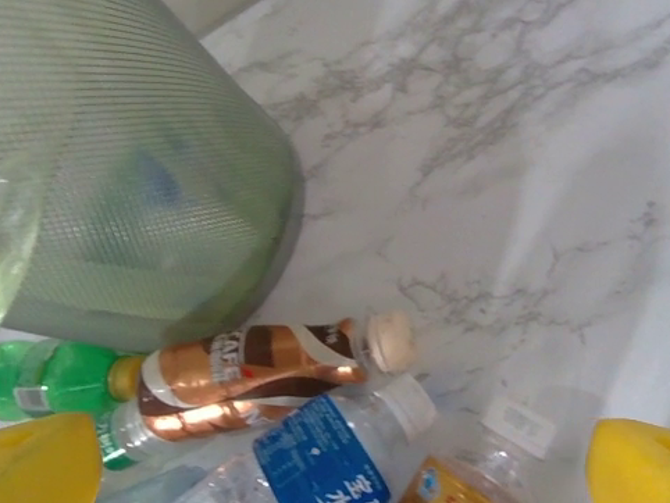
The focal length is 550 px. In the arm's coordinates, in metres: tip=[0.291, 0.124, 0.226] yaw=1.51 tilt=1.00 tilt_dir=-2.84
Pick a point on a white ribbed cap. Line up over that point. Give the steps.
White ribbed cap: at (388, 331)
Where the gripper would land: (563, 491)
Offset right in the image: about -0.071 m
Offset up in the image: about 0.079 m
Image right, in the arm's axes = (cos(yaw), sin(yaw)) = (cos(1.51), sin(1.51)) = (0.061, 0.998)
Image up, in the arm's axes = (-sin(yaw), cos(yaw)) = (-0.998, 0.061)
Move = offset right * image right + offset up * image up = -0.071 * (0.061, 0.998) + 0.079 * (-0.998, 0.061) = (-0.083, -0.066) m
New position = tip + move = (0.291, 0.124) + (-0.083, -0.066) = (0.208, 0.058) m
Length of the move = sqrt((-0.083)^2 + (-0.066)^2) = 0.106 m
Lined up before the move (within 0.02 m)? 0.106 >= 0.02, so no
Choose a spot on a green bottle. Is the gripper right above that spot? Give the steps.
Green bottle: at (24, 380)
Where the gripper would land: (563, 491)
Offset right in the image: about -0.340 m
Offset up in the image: about 0.072 m
Image right, in the arm's axes = (cos(yaw), sin(yaw)) = (cos(1.51), sin(1.51)) = (0.061, 0.998)
Image up, in the arm's axes = (-sin(yaw), cos(yaw)) = (-0.998, 0.061)
Move = offset right * image right + offset up * image up = -0.340 * (0.061, 0.998) + 0.072 * (-0.998, 0.061) = (-0.093, -0.335) m
New position = tip + move = (0.291, 0.124) + (-0.093, -0.335) = (0.198, -0.211) m
Length of the move = sqrt((-0.093)^2 + (-0.335)^2) = 0.348 m
Lined up (within 0.02 m)? 0.348 >= 0.02, so no
